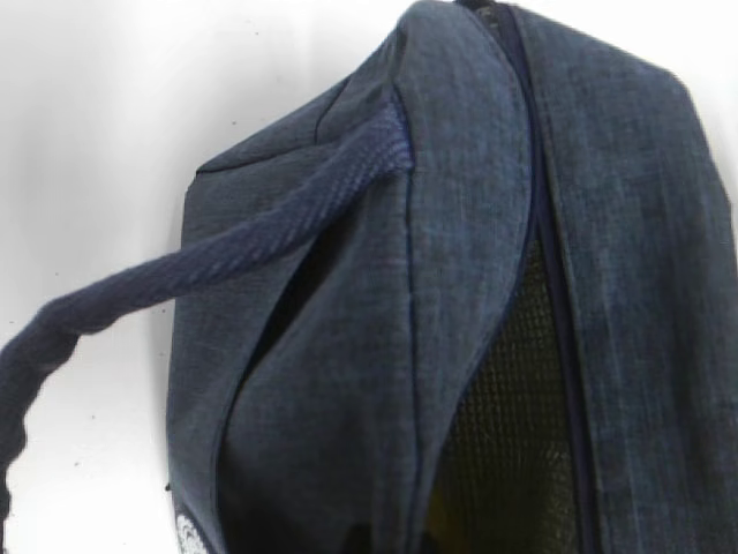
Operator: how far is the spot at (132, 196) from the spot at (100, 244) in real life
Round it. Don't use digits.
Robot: three centimetres
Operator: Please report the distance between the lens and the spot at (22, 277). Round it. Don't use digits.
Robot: twenty-six centimetres
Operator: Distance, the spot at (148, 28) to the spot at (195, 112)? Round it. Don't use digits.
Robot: four centimetres
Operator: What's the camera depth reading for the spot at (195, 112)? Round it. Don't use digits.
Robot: twenty-eight centimetres
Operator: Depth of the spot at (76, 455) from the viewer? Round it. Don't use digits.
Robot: twenty-six centimetres
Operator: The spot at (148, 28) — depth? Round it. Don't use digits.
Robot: twenty-eight centimetres
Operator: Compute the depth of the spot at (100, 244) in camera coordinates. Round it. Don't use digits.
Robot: twenty-seven centimetres
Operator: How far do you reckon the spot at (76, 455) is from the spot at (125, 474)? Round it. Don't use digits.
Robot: two centimetres
